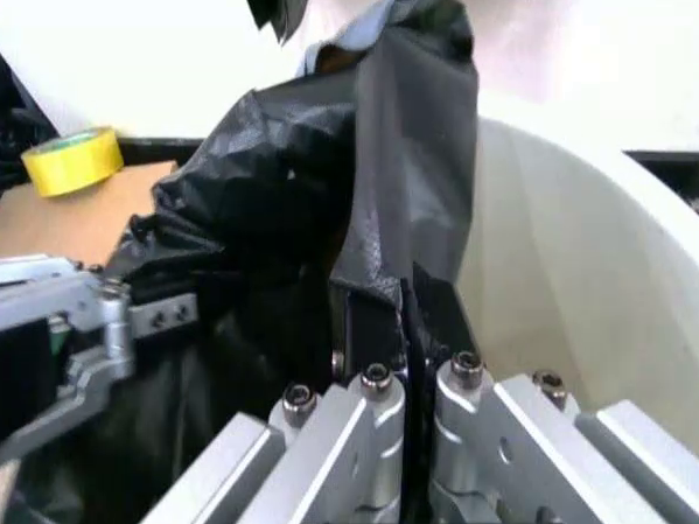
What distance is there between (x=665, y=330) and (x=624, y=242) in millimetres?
33

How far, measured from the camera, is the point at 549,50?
389 mm

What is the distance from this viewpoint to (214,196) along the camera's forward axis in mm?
171

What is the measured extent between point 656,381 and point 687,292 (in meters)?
0.04

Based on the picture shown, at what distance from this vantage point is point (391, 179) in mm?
126

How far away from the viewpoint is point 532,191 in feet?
0.67

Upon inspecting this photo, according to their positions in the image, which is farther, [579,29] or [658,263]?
[579,29]

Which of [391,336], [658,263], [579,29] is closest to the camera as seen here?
[391,336]

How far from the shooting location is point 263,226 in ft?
0.58

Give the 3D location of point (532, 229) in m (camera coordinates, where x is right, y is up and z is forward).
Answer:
(0.103, 0.014, 0.213)

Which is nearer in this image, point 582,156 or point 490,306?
point 582,156

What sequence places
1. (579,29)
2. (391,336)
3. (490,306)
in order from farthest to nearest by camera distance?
(579,29)
(490,306)
(391,336)

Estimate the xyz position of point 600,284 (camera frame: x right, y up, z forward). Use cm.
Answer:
(12.7, -0.8, 18.9)

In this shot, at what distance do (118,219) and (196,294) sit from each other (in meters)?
0.43

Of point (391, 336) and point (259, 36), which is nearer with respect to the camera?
point (391, 336)

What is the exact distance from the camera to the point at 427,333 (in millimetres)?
101

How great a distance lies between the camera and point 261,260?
0.18 m

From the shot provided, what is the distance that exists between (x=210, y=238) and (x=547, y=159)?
0.551ft

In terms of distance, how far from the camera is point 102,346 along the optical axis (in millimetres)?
144

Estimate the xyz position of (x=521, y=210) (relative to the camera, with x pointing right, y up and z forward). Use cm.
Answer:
(9.7, 2.2, 21.4)

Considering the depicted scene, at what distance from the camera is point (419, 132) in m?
0.14

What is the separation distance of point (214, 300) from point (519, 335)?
18.8cm

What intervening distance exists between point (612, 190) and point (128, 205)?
558 millimetres
